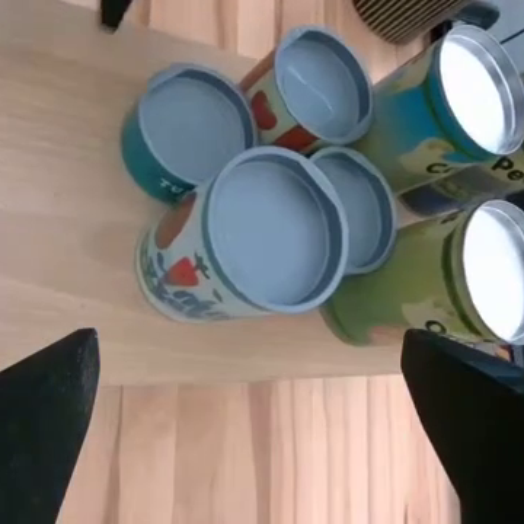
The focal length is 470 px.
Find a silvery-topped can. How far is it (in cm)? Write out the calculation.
Position in the image: (306, 86)
Opposite edges: (253, 112), (364, 69)
Size in pixels = √((364 − 253)² + (112 − 69)²) = 119 px
Actual size ≈ 6.5 cm
Distance = focal length × actual size / size in pixels = 470 × 6.5 / 119 = 25.7 cm
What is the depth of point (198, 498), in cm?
38.3
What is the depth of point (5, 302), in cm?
20.8
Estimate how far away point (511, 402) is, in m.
0.074
